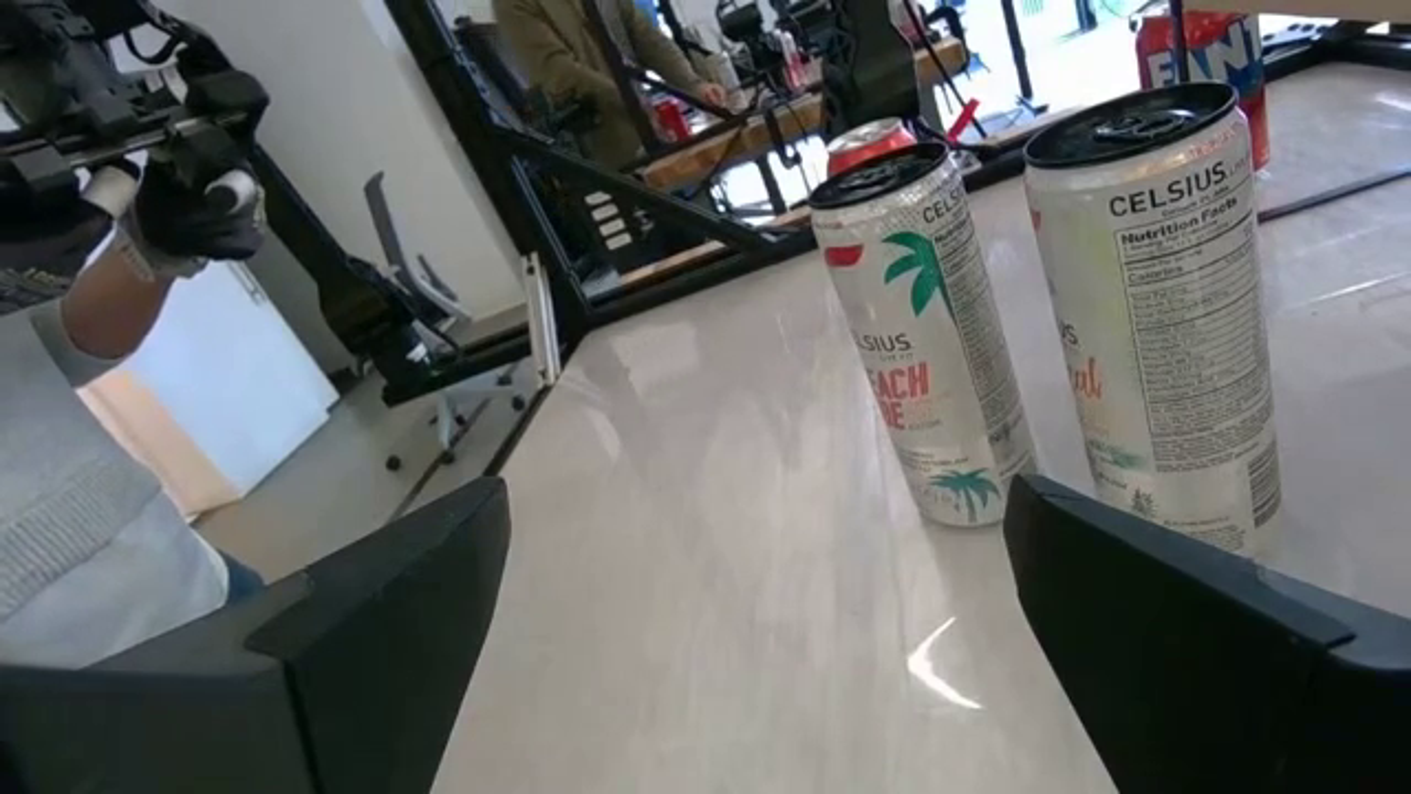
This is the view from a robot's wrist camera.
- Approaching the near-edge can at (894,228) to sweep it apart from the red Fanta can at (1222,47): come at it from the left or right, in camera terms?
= right
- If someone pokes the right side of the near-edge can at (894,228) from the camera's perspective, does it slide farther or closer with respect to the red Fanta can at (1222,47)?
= farther
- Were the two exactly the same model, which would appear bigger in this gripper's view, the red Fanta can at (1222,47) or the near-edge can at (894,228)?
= the near-edge can
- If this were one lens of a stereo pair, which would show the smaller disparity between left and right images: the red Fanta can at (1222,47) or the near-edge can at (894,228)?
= the red Fanta can
